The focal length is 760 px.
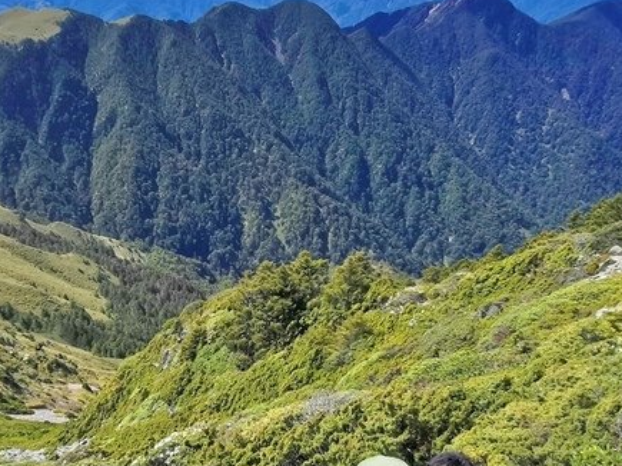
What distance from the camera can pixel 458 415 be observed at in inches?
905

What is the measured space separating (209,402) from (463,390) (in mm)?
38319

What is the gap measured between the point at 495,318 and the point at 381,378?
788 cm

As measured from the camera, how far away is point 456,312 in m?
51.8

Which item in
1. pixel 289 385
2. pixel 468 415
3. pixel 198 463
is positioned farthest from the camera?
pixel 289 385

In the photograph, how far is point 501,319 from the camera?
40.7 metres

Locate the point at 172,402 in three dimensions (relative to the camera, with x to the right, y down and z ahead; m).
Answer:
(-12.80, 15.64, 68.59)

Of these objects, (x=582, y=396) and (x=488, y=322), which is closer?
(x=582, y=396)

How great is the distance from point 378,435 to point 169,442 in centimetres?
2373

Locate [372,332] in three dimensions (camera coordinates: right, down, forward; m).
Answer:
(4.35, 7.42, 56.32)

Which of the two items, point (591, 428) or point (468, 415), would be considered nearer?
point (591, 428)

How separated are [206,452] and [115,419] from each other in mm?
48343

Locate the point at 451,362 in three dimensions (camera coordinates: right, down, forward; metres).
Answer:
(5.98, 5.70, 33.62)

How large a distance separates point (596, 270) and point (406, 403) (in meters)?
29.1

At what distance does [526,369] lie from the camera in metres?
26.0

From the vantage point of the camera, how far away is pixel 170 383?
236 feet

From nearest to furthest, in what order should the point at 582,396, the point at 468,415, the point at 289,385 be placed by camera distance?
the point at 582,396, the point at 468,415, the point at 289,385

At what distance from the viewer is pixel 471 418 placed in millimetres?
22910

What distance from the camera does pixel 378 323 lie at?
57.0m

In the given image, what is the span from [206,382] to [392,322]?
19.7 m

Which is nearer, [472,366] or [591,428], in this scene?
[591,428]

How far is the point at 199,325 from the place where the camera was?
77.6 m

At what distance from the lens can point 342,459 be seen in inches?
839
